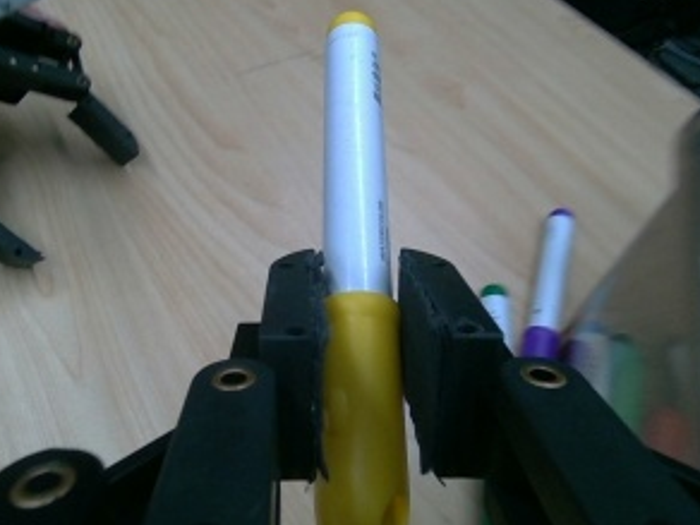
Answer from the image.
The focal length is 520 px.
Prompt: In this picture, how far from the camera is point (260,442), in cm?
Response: 5.6 cm

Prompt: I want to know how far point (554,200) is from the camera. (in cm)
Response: 33.6 cm

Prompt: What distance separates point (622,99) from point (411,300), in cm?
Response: 39.5 cm

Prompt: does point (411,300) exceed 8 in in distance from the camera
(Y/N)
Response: N

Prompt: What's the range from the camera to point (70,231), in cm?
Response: 26.9 cm

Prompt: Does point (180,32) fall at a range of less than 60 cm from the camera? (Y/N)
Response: Y

